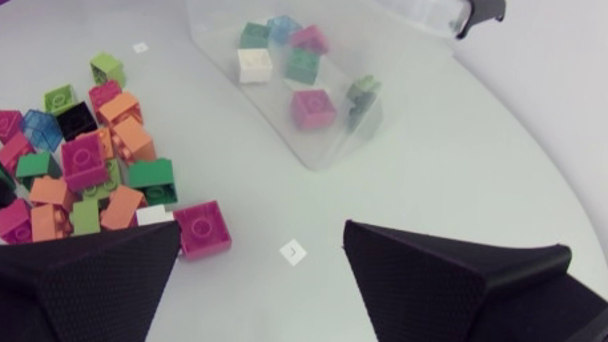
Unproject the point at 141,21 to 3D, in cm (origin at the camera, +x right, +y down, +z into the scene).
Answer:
(-21.1, -19.7, 32.3)

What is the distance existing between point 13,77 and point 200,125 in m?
0.26

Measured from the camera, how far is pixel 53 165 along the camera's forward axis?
0.17m

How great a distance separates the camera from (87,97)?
239 millimetres

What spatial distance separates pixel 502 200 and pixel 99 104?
0.44 meters

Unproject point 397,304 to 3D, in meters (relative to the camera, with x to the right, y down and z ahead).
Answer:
(0.025, 0.035, 0.072)

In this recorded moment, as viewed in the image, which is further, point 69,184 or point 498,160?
point 498,160

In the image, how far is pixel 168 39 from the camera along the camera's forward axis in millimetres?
313

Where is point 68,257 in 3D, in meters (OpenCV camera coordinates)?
(-0.044, 0.018, 0.043)

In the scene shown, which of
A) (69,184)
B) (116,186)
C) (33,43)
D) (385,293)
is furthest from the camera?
(33,43)

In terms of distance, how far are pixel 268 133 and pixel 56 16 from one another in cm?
38.8

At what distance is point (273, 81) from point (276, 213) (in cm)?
10.4

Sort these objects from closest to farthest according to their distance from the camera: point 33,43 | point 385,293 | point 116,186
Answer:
1. point 385,293
2. point 116,186
3. point 33,43

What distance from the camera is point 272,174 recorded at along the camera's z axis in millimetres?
250

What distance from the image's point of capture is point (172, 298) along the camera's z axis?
177 millimetres

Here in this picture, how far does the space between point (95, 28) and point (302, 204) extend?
349mm

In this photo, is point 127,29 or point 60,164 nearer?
point 60,164

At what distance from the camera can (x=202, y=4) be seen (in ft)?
0.83

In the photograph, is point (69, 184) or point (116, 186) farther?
point (116, 186)

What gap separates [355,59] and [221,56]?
0.18 m

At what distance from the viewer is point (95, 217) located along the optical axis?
0.520 feet

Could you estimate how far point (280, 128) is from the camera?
0.873 ft

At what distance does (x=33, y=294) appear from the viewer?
31mm
